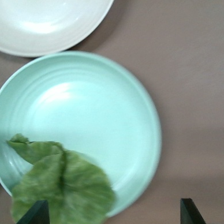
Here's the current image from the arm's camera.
Relative to where the hand is now, is the mint plate at pixel [106, 114] left or right?

left

Determine, in the wrist camera frame, whether the TCP must shift up or down to point straight at the beige-pink plate at pixel [31, 10].

up

right of the claw: the lettuce at pixel [63, 192]? Reply YES or NO.

NO

How far left/right must the TCP travel to sit in line with the beige-pink plate at pixel [31, 10]? Round it. Spell it out.

left: eleven centimetres

